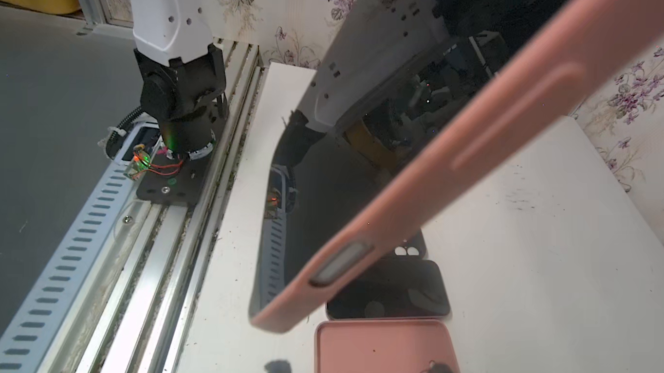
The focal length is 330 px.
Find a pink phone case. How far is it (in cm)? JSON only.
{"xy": [373, 356], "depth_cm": 34.2}
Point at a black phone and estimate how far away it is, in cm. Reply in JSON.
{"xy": [399, 289], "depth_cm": 39.2}
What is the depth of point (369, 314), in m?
0.368
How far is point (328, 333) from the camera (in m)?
0.349
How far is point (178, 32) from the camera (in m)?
0.316
